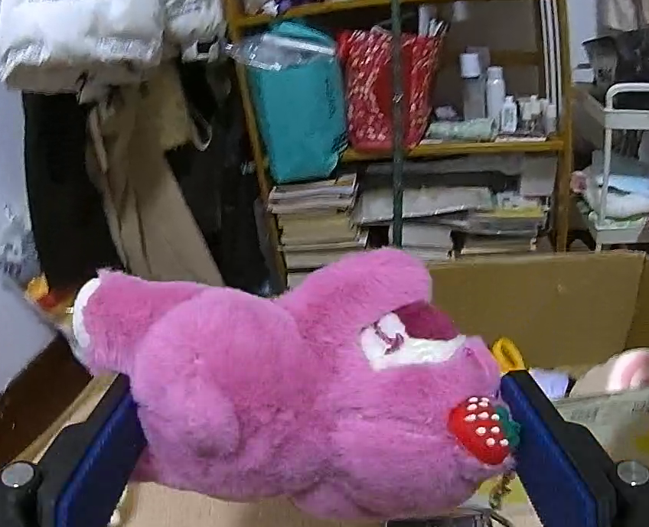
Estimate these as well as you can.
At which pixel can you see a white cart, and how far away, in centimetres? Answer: [637, 175], 82.3 centimetres
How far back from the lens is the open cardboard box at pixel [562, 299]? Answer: Approximately 33.2 centimetres.
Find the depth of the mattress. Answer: This photo doesn't show any mattress.
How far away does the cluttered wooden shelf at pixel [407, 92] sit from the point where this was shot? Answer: The depth is 89.2 centimetres.
